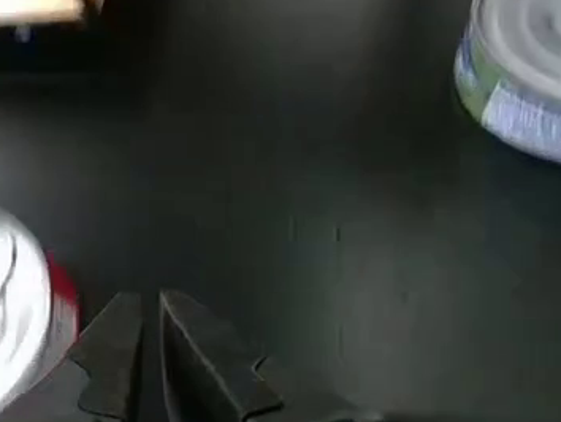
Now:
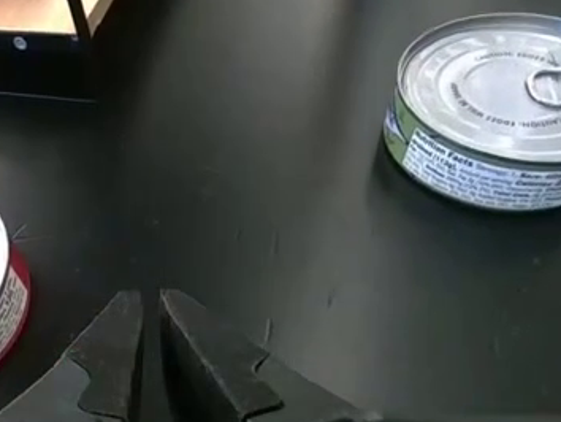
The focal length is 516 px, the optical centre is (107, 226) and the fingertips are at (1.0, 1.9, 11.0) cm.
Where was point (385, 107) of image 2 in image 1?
[457, 46]
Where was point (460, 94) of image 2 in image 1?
[557, 27]
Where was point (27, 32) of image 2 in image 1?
[30, 20]
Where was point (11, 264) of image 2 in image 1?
[55, 289]
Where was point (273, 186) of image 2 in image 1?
[325, 162]
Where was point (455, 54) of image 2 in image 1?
out of view
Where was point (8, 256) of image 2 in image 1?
[50, 282]
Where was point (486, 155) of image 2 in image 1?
out of view
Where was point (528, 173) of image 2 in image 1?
out of view
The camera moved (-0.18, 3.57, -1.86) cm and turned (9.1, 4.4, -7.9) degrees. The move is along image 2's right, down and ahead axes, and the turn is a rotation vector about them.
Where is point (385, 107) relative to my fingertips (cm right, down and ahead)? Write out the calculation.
In image 1: (457, 46)
Lens distortion: small
Without the rotation = (457, 46) rotated by (-9.1, -4.4, 7.9) degrees = (406, 182)
Shift in y = 182 - 107 = 75 px
Pixels from centre = 182 - 226 = -44 px
Depth = (focal length * move down - pixels from centre * move ahead) / shift = (516 * 3.57 - (-44) * (-1.86)) / 75 = (1842.12 - 81.84) / 75 = 1760.28 / 75 = 23.5 cm
Right of the camera ~ 12.8 cm
Down from the camera ~ -5.5 cm
From the fingertips = (right, down, depth) - fingertips = (12.8, -5.5, 23.5) - (1.0, 1.9, 11.0) = (11.8, -7.4, 12.5) cm
Between the fingers? no
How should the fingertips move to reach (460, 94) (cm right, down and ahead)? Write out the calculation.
In image 1: (557, 27)
Lens distortion: small
Without the rotation = (557, 27) rotated by (-9.1, -4.4, 7.9) degrees = (492, 179)
Shift in y = 179 - 94 = 85 px
Pixels from centre = 179 - 226 = -47 px
Depth = (focal length * move down - pixels from centre * move ahead) / shift = (516 * 3.57 - (-47) * (-1.86)) / 85 = (1842.12 - 87.42) / 85 = 1754.7 / 85 = 20.6 cm
Right of the camera ~ 14.3 cm
Down from the camera ~ -5.4 cm
From the fingertips = (right, down, depth) - fingertips = (14.3, -5.4, 20.6) - (1.0, 1.9, 11.0) = (13.3, -7.3, 9.6) cm
Between the fingers? no
